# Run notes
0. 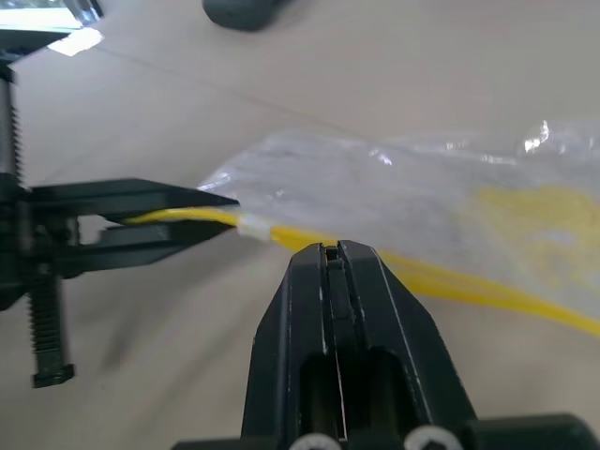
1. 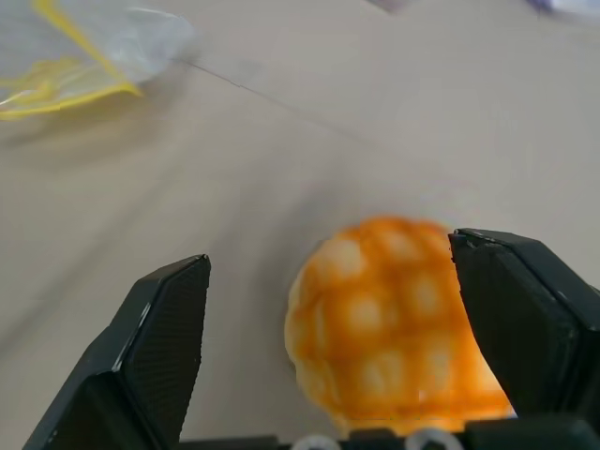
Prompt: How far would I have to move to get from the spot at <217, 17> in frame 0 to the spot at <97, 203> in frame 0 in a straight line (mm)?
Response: 373mm

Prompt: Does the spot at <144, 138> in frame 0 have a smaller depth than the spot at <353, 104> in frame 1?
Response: No

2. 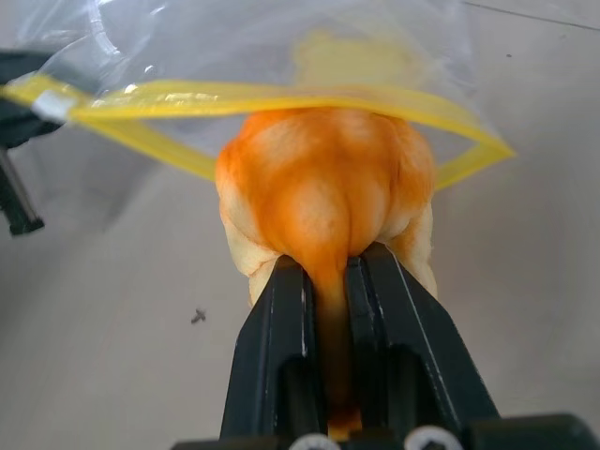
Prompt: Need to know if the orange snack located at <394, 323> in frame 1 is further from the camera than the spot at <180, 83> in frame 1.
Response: No

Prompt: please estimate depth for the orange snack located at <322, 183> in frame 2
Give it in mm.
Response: 72mm

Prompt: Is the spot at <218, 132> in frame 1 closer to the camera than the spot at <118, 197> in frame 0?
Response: No

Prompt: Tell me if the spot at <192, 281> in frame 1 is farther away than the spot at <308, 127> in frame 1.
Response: No

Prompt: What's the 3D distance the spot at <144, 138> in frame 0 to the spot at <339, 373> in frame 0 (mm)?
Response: 306mm

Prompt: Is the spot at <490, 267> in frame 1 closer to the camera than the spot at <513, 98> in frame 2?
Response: Yes

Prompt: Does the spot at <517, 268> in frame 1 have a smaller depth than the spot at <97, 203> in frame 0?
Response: Yes

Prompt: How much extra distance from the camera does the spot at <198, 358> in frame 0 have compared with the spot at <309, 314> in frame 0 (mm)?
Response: 113mm

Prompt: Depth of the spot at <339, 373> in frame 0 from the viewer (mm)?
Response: 62mm

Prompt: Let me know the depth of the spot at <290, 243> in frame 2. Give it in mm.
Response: 74mm

